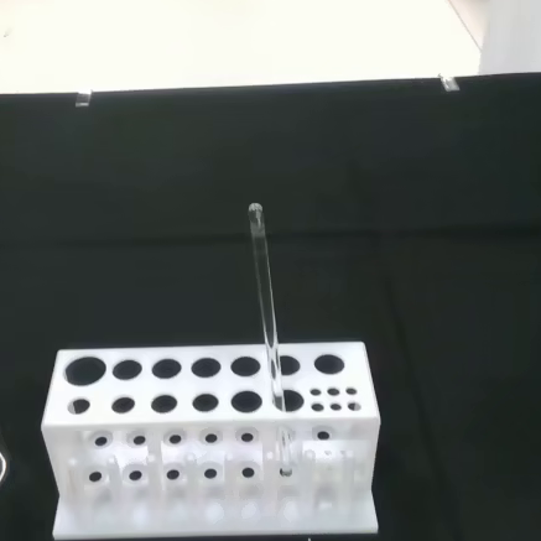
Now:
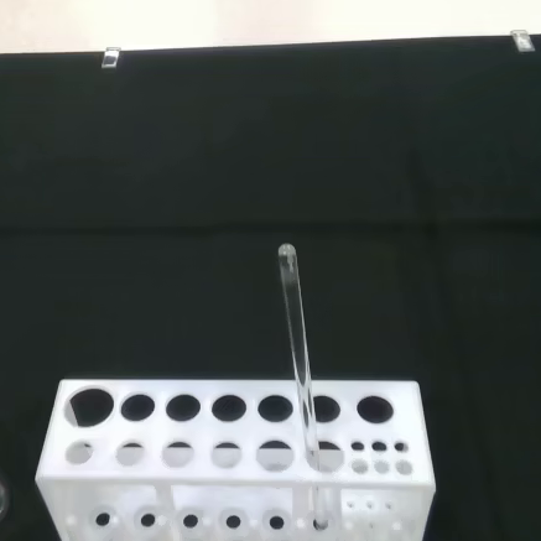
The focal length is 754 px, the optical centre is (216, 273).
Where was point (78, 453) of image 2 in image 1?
[77, 406]
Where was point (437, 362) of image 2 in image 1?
[382, 341]
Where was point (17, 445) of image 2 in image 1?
[14, 420]
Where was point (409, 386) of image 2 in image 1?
[357, 345]
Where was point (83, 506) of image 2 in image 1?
[80, 457]
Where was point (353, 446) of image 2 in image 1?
[312, 392]
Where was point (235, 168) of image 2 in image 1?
[201, 189]
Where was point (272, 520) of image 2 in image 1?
[244, 471]
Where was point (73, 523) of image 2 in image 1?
[74, 464]
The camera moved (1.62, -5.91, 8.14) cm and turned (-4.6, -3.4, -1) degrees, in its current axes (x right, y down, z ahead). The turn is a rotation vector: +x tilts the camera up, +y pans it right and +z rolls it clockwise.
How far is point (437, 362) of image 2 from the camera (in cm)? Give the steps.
In image 1: (382, 341)
Lens distortion: small
Without the rotation = (382, 341) rotated by (4.6, 3.4, 1) degrees = (428, 284)
Shift in y = 284 - 362 = -78 px
Pixels from centre = 284 - 273 = 11 px
Depth = (focal length * move down - pixels from centre * move ahead) / shift = (754 * (-5.91) - 11 * 8.14) / (-78) = (-4456.14 - 89.54) / (-78) = -4545.68 / (-78) = 58.3 cm
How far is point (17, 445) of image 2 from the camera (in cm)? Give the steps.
In image 1: (14, 420)
Lens distortion: small
Without the rotation = (14, 420) rotated by (4.6, 3.4, 1) degrees = (61, 353)
Shift in y = 353 - 445 = -92 px
Pixels from centre = 353 - 273 = 80 px
Depth = (focal length * move down - pixels from centre * move ahead) / shift = (754 * (-5.91) - 80 * 8.14) / (-92) = (-4456.14 - 651.2) / (-92) = -5107.34 / (-92) = 55.5 cm
